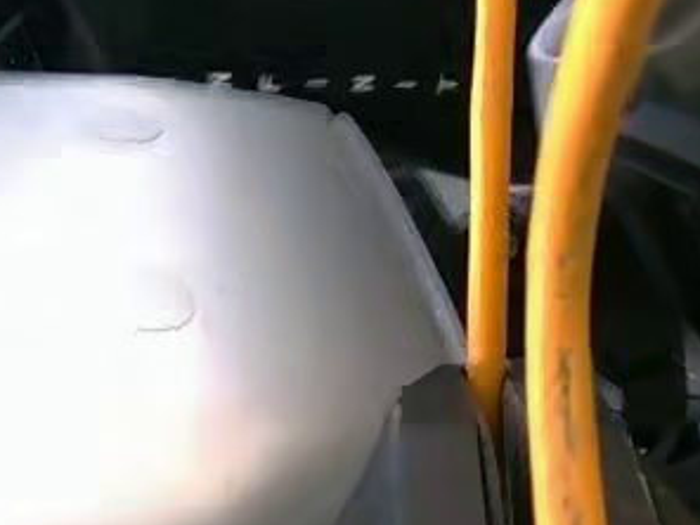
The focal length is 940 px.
greater camera distance (pixel x=511, y=436, pixel x=634, y=8): pixel x=511, y=436
depth at pixel x=455, y=464: 73mm
pixel x=481, y=462 depth: 74mm
pixel x=620, y=462 camera range: 73mm
pixel x=564, y=476 z distance from camera: 64mm
pixel x=469, y=410 observed depth: 79mm
